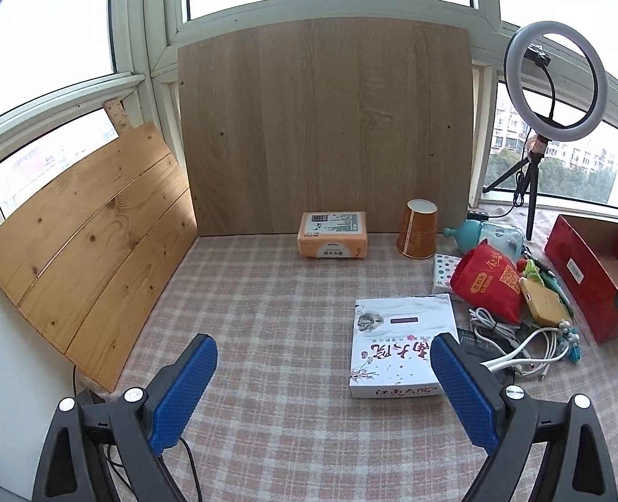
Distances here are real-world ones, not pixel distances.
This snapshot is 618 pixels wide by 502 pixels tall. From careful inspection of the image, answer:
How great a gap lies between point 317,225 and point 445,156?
26.3 cm

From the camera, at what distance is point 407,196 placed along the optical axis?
469 mm

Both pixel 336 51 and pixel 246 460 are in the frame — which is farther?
pixel 336 51

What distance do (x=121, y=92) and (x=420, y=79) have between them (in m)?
0.571

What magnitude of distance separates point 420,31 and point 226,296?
0.560 meters

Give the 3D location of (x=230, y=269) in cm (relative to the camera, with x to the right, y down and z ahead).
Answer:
(-13.7, 3.2, 46.8)

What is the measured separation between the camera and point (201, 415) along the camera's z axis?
262mm

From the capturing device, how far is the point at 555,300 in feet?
0.936

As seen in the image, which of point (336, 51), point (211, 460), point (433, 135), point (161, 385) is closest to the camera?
point (161, 385)

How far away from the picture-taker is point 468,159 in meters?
0.419

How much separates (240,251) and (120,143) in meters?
0.319

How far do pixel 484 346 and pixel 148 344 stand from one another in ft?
1.522

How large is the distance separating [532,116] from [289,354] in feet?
1.906

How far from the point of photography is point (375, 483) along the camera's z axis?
0.188 metres

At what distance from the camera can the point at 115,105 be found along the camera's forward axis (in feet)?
1.262

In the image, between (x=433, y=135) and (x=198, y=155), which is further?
(x=198, y=155)

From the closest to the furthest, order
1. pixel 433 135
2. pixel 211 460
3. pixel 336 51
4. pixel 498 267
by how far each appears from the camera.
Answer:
pixel 211 460 → pixel 498 267 → pixel 336 51 → pixel 433 135

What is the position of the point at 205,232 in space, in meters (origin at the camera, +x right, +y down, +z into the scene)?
(-0.221, -0.039, 0.556)

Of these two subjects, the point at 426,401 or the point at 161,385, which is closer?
the point at 161,385

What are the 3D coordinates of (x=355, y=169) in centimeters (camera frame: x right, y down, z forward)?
(8.1, -14.3, 46.2)

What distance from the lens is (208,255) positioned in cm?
50.6

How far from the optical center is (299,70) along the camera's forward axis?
0.396m

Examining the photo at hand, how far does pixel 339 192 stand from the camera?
19.04 inches
